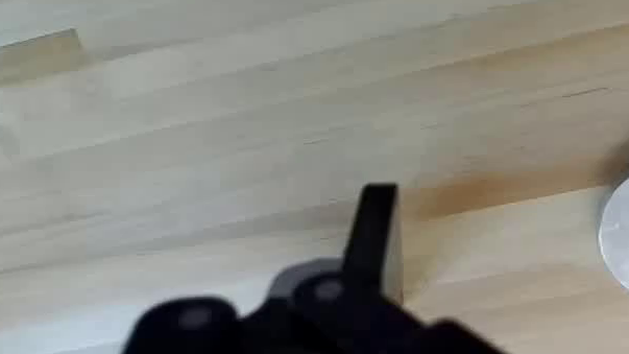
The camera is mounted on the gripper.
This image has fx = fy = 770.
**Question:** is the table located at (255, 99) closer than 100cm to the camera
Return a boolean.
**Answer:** true

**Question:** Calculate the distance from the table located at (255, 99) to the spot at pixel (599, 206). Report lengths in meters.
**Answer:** approx. 0.307m

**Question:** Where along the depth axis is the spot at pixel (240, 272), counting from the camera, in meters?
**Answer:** approx. 0.739m

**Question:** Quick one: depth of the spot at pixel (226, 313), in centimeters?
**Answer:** approx. 11.7cm

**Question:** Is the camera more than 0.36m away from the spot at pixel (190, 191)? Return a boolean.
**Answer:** true

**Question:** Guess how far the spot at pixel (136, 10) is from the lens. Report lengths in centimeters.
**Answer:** approx. 66.3cm

